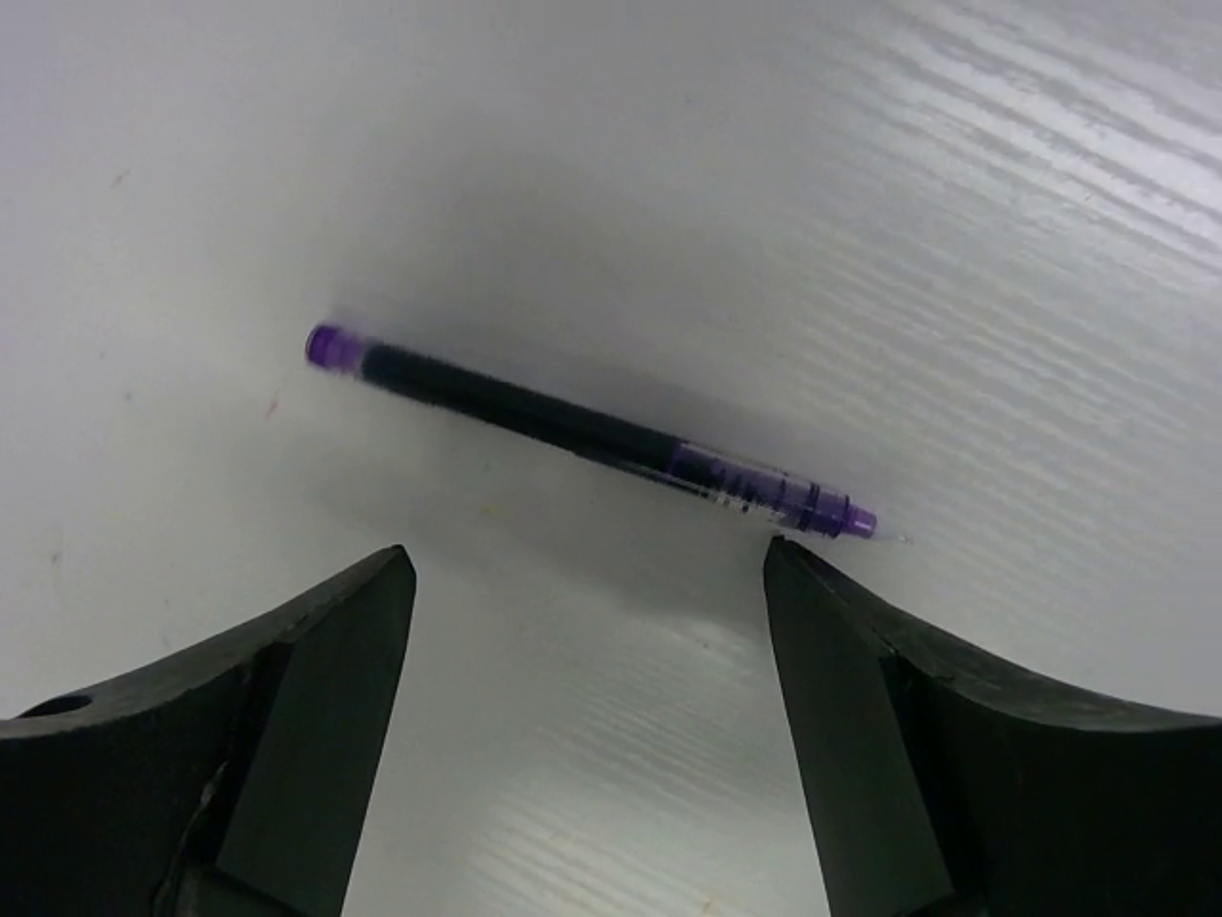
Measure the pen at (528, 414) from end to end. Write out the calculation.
Physical span ~ 12.0 cm
Edge pixels: (308, 341), (875, 530)
Apparent span = sqrt((875 - 308)**2 + (530 - 341)**2) = 598 px
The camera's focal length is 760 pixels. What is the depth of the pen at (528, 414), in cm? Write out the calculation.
Distance from the camera = focal length * physical span / apparent span = 760 * 12.0 / 598 = 15.3 cm
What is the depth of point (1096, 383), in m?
0.130
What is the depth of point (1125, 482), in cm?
13.4
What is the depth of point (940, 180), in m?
0.126
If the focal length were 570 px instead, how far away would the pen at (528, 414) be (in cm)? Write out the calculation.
Distance from the camera = focal length * physical span / apparent span = 570 * 12.0 / 598 = 11.4 cm
